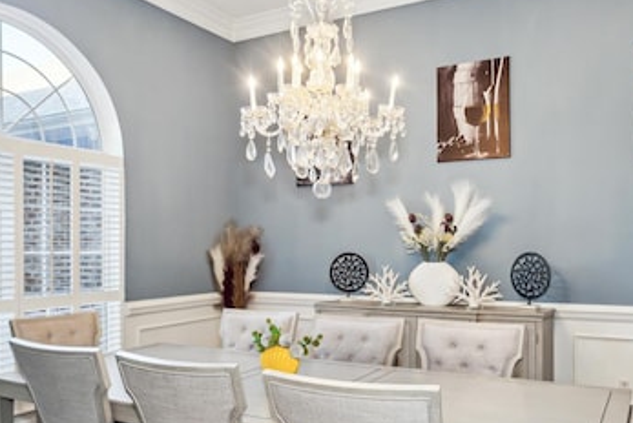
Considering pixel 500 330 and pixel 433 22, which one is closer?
pixel 500 330

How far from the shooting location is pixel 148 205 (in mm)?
4528

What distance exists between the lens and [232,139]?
5348mm

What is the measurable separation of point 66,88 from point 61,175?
0.66m

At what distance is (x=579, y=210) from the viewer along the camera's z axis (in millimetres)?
3906

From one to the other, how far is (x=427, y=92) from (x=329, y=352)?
2285 millimetres

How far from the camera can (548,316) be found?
3.68 m

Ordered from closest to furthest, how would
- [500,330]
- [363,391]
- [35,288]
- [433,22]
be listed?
[363,391] → [500,330] → [35,288] → [433,22]

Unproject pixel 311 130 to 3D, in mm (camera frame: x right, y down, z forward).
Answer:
(-23, -388, 2826)

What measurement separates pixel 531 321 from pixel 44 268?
3.14 meters

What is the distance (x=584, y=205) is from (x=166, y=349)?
289 centimetres

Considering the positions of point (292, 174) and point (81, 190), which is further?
point (292, 174)

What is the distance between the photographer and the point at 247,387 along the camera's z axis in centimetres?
239

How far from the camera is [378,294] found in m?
4.28

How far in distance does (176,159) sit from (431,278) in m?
2.30

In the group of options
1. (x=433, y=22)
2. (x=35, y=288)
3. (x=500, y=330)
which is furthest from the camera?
(x=433, y=22)

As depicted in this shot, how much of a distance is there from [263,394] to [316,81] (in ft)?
4.87

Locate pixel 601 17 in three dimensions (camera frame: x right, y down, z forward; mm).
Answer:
(1939, -1311, 3932)

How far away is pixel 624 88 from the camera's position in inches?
150

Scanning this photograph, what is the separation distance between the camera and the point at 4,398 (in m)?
2.67

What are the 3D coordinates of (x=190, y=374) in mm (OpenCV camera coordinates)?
(-396, 518, 1791)

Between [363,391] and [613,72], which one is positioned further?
[613,72]

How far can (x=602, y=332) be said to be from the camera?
3715 millimetres
